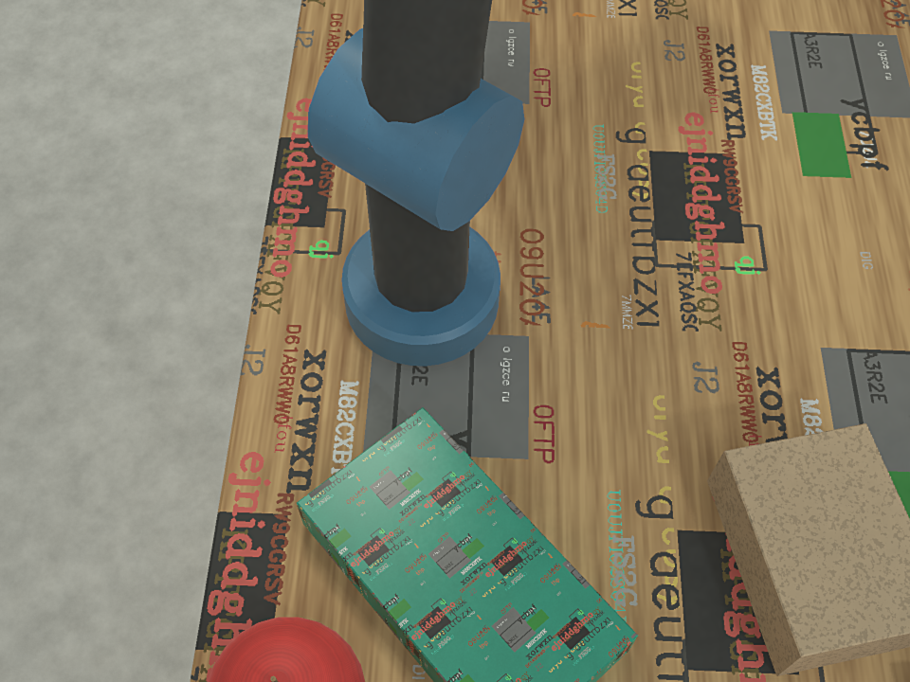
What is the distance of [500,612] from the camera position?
551mm

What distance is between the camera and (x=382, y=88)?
1.626ft

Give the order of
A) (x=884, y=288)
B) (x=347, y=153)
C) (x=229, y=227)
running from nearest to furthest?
(x=347, y=153) < (x=884, y=288) < (x=229, y=227)

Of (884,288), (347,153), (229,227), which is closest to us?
(347,153)

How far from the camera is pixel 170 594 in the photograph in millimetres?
1503

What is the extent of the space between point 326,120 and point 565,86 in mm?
319

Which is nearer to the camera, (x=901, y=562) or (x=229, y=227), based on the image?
(x=901, y=562)

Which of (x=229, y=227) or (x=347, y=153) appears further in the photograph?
(x=229, y=227)

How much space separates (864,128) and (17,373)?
1385mm

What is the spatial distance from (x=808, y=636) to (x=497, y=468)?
0.20 m

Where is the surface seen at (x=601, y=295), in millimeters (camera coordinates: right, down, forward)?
(99, -31, 696)

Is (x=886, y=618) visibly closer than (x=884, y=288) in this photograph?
Yes

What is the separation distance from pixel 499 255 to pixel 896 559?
12.37 inches

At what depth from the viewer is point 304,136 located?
764 millimetres

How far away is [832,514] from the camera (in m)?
0.57

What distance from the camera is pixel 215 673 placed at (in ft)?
1.67

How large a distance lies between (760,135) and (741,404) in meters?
0.23

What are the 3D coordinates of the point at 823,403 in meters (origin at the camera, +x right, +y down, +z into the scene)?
(0.234, 0.040, 0.657)

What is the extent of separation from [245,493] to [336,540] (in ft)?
0.27

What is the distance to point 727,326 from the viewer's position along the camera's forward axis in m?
0.69

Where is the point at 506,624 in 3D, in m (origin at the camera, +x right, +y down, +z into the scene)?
(0.027, 0.151, 0.548)

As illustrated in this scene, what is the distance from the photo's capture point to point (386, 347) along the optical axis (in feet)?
2.14

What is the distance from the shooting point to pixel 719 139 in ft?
2.52
